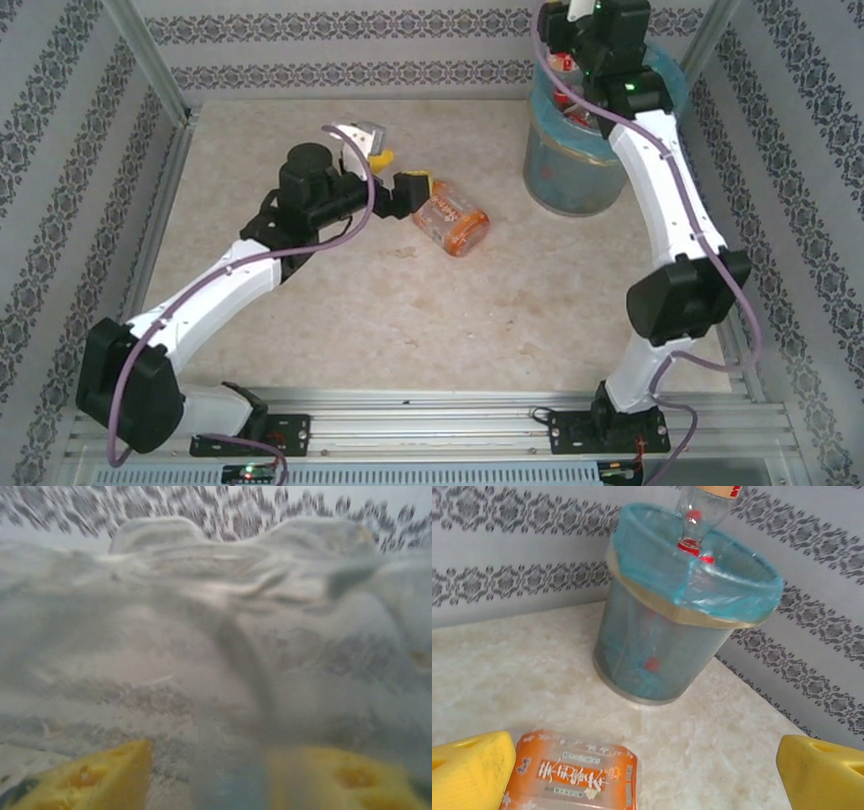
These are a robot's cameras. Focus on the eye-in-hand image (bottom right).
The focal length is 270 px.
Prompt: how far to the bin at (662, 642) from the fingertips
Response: 12.5 inches.

